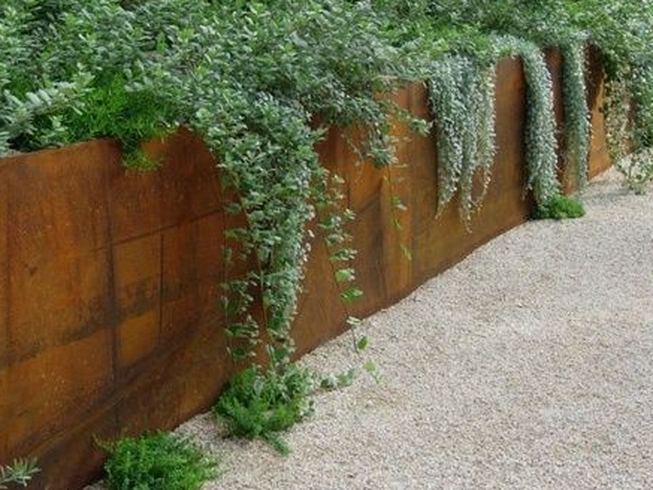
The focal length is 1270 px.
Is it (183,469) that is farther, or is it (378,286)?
(378,286)

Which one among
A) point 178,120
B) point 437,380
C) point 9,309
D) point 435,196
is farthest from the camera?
point 435,196

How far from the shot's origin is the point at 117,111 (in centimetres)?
302

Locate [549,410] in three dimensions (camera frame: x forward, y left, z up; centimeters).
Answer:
(355, -62, -46)

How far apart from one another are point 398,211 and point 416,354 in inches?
23.9

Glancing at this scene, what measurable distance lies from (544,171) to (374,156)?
2041 mm

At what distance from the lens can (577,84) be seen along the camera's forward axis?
5867mm

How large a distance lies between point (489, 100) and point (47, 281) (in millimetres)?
2528

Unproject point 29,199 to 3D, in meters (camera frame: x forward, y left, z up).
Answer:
(2.70, 0.63, 0.10)

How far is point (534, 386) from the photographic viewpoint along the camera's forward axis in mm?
3738

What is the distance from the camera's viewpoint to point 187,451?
10.1 ft

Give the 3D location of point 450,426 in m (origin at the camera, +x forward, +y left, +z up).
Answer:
(3.44, -0.33, -0.49)

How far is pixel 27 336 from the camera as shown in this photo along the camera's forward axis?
8.88 feet

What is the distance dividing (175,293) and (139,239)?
0.21 metres

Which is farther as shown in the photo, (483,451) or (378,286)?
(378,286)

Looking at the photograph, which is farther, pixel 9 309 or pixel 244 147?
pixel 244 147

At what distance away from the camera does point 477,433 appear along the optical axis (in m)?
3.39

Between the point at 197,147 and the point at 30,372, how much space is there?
0.82 metres

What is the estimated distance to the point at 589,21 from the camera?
6223 mm

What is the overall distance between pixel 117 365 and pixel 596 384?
1477mm

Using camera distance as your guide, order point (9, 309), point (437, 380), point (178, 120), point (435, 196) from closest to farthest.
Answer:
1. point (9, 309)
2. point (178, 120)
3. point (437, 380)
4. point (435, 196)

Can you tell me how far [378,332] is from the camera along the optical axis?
4194 mm

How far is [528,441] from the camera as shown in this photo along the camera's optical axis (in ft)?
10.9
